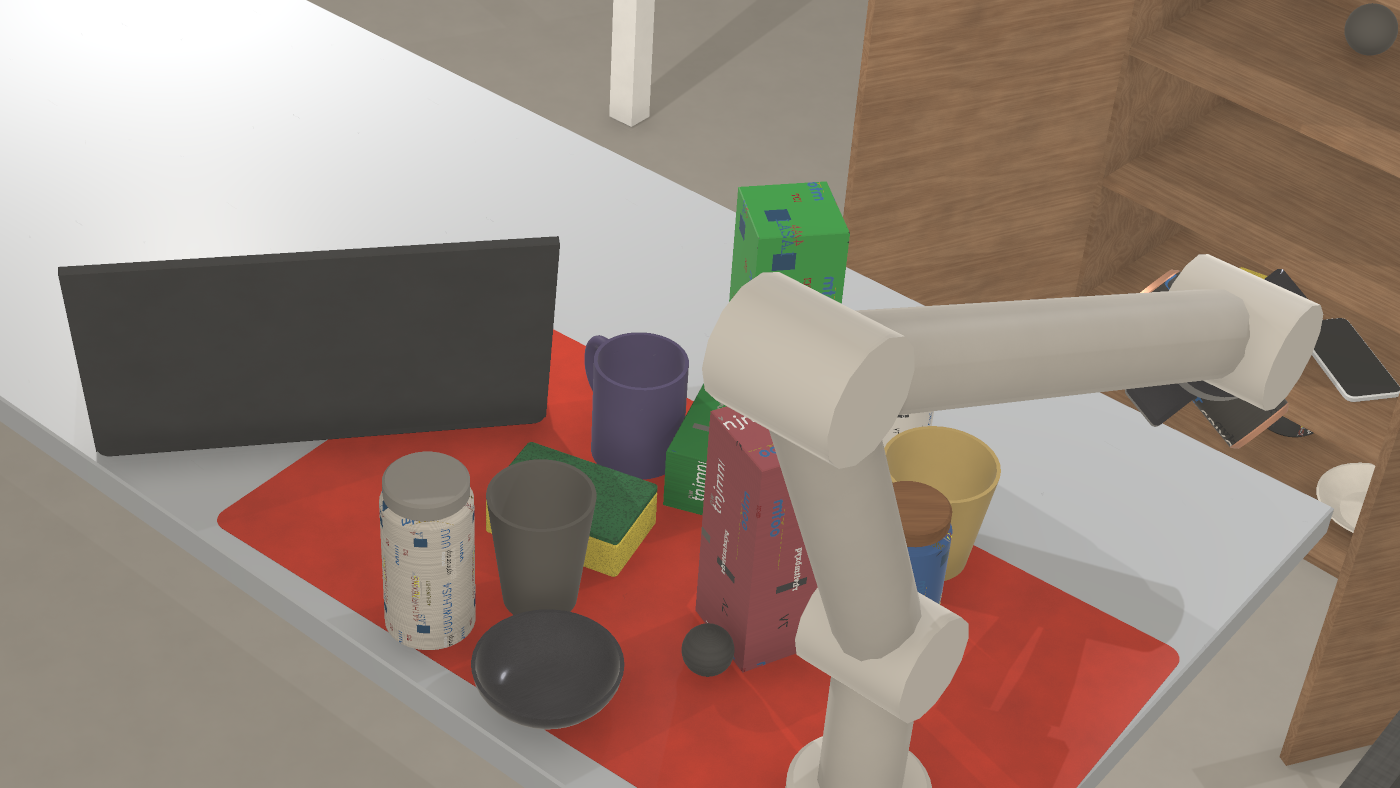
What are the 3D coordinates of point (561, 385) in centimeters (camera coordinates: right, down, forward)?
(-11.5, -0.7, 176.2)

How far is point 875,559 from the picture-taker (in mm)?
1182

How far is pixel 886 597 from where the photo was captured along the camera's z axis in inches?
47.96

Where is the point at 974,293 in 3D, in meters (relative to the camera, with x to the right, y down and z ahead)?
(0.335, -0.123, 2.596)

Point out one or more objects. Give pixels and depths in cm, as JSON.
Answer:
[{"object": "cup", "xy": [540, 554], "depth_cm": 148.9}, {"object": "laptop", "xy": [313, 344], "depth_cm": 158.9}]

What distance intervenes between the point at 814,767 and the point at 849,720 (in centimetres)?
8.9

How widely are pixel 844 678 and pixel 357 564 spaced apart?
446 millimetres

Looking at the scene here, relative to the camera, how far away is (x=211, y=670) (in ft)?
7.717

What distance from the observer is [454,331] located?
160.5 centimetres

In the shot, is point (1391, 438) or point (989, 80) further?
point (989, 80)

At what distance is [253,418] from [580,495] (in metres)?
0.292

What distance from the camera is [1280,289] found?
1322 millimetres

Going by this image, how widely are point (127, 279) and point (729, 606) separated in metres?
0.482

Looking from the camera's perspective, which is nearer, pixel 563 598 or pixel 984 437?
pixel 563 598

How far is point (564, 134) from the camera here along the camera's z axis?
2.073 m

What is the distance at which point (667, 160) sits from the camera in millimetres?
3234

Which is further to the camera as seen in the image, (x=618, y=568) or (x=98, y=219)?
(x=98, y=219)

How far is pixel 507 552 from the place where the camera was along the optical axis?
150.0 centimetres
